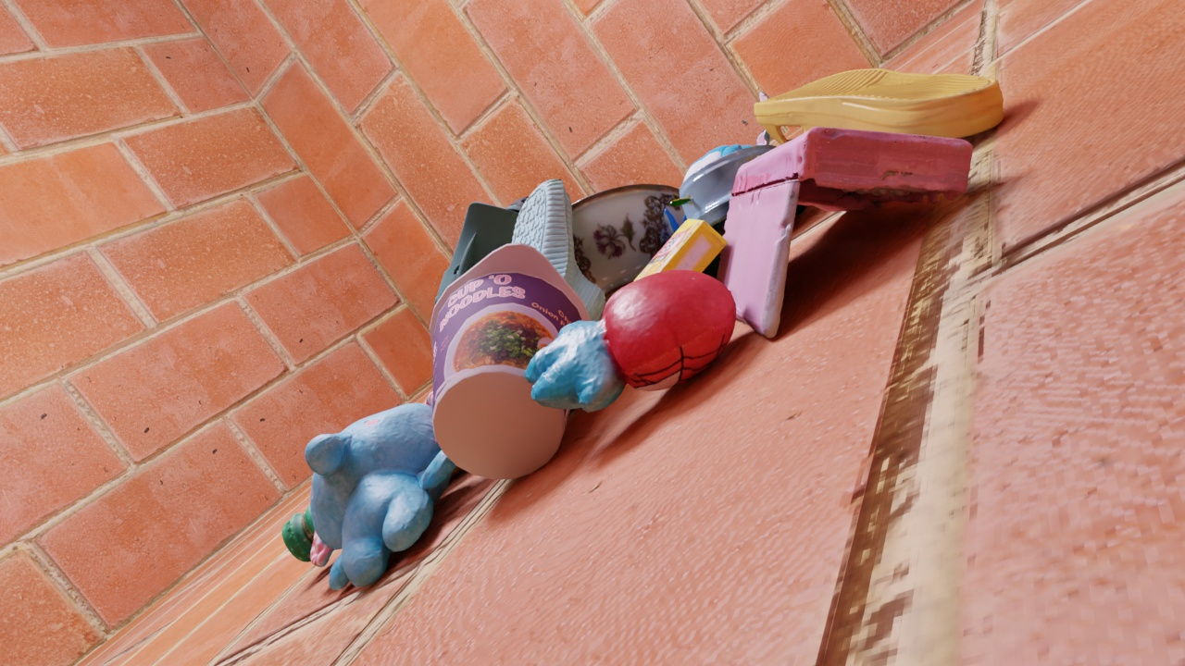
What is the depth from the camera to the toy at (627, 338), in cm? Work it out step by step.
Opposite edges: (531, 395), (731, 294)
Real span across the line of sight ≈ 13.0 cm
Span in pixels = √((731 - 531)² + (395 - 294)²) = 224 px
Focal length ≈ 850 px
Distance from the camera = focal length × real span / span in pixels = 850 × 13.0 / 224 = 49.3 cm
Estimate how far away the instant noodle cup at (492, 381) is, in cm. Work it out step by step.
Opposite edges: (522, 243), (476, 475)
Real span across the line of sight ≈ 16.1 cm
Span in pixels = √((522 - 476)² + (475 - 243)²) = 237 px
Distance from the camera = focal length × real span / span in pixels = 850 × 16.1 / 237 = 57.7 cm
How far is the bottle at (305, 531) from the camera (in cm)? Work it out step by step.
Opposite edges: (294, 557), (445, 485)
Real span across the line of sight ≈ 15.0 cm
Span in pixels = √((445 - 294)² + (557 - 485)²) = 167 px
Distance from the camera = focal length × real span / span in pixels = 850 × 15.0 / 167 = 76.3 cm
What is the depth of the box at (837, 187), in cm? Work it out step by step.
Opposite edges: (736, 317), (966, 140)
Real span across the line of sight ≈ 18.7 cm
Span in pixels = √((966 - 736)² + (317 - 140)²) = 290 px
Distance from the camera = focal length × real span / span in pixels = 850 × 18.7 / 290 = 54.8 cm
